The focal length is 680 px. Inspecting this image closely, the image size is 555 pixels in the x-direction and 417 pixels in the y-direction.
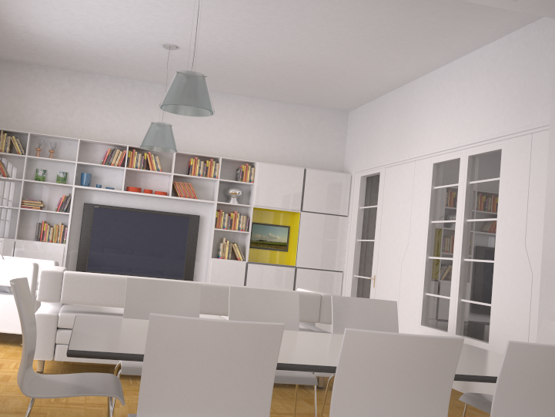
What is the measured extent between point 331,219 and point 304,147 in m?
1.22

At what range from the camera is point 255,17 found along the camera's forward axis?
6810 mm

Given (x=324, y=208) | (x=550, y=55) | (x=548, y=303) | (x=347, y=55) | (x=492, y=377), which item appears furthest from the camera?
(x=324, y=208)

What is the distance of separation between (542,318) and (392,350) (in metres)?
3.45

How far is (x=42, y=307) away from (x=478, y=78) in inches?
191

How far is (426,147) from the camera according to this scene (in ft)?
26.6

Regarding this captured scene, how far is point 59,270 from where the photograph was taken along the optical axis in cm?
560

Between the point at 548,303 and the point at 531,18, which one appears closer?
the point at 548,303

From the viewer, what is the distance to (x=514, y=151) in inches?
251

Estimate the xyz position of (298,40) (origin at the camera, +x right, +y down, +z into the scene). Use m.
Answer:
(0.23, -1.83, 7.43)

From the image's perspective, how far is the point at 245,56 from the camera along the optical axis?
27.0ft

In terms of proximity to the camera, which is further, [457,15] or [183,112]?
[457,15]

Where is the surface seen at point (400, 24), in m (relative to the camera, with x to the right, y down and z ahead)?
(1.20, -1.79, 6.65)

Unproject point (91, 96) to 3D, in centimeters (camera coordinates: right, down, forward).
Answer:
(-270, -162, 977)

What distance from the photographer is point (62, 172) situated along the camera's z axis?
9.54 metres

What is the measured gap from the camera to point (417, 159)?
27.1 feet

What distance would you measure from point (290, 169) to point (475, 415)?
5.10 meters

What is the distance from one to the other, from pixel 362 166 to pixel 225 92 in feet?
7.64

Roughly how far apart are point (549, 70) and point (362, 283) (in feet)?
16.1

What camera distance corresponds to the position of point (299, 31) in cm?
711

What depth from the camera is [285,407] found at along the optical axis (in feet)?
17.4

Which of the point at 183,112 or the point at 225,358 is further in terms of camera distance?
the point at 183,112

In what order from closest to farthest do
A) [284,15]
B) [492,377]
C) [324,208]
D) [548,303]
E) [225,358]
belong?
1. [225,358]
2. [492,377]
3. [548,303]
4. [284,15]
5. [324,208]
